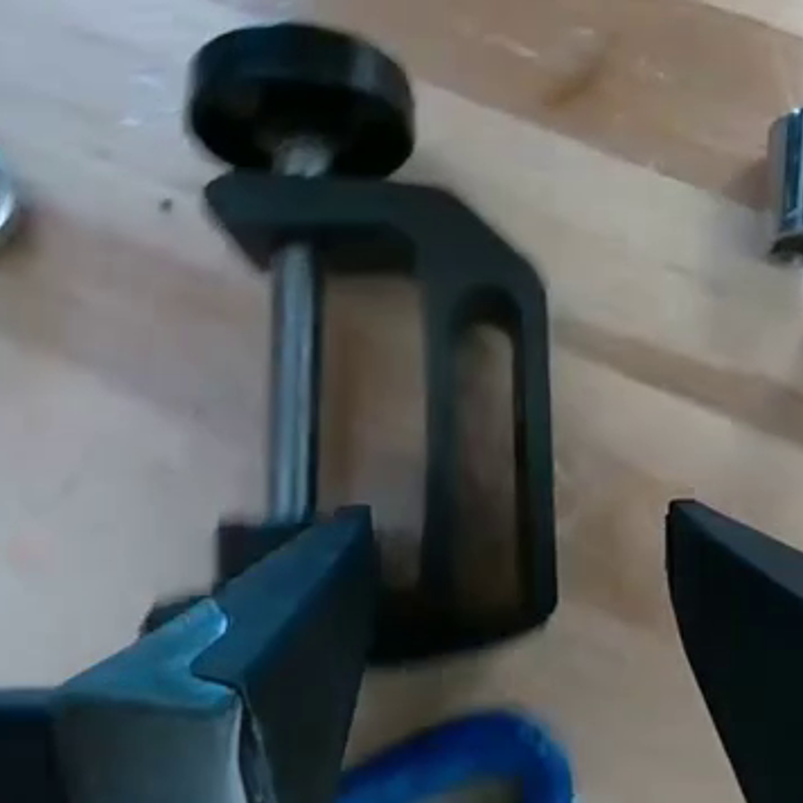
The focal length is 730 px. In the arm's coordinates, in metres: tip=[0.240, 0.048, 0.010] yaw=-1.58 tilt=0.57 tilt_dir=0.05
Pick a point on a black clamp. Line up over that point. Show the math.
Black clamp: at (497, 249)
Going straight down, the gripper lands at: (526, 533)
Error right in the picture: about -0.003 m
Error up in the picture: about 0.045 m
Picture right, in the arm's axes = (cos(yaw), sin(yaw)) = (cos(-1.58), sin(-1.58)) = (-0.009, -1.000)
Picture up, in the arm's axes = (-sin(yaw), cos(yaw)) = (1.000, -0.009)
Move = error right * picture right + error up * picture up = -0.003 * (-0.009, -1.000) + 0.045 * (1.000, -0.009) = (0.045, 0.003) m
Goal = tip + move = (0.240, 0.048) + (0.045, 0.003) = (0.285, 0.051) m
Distance to move = sqrt(0.045^2 + 0.003^2) = 0.045 m
Already lined up (within 0.02 m)? 0.045 >= 0.02, so no
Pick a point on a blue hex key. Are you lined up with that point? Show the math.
Blue hex key: at (443, 756)
Going straight down, the gripper lands at: (526, 533)
Error right in the picture: about -0.014 m
Error up in the picture: about -0.036 m
Picture right, in the arm's axes = (cos(yaw), sin(yaw)) = (cos(-1.58), sin(-1.58)) = (-0.009, -1.000)
Picture up, in the arm's axes = (-sin(yaw), cos(yaw)) = (1.000, -0.009)
Move = error right * picture right + error up * picture up = -0.014 * (-0.009, -1.000) + (-0.036) * (1.000, -0.009) = (-0.036, 0.014) m
Goal = tip + move = (0.240, 0.048) + (-0.036, 0.014) = (0.204, 0.062) m
Distance to move = sqrt((-0.036)^2 + 0.014^2) = 0.039 m
Lined up (within 0.02 m)? 0.039 >= 0.02, so no
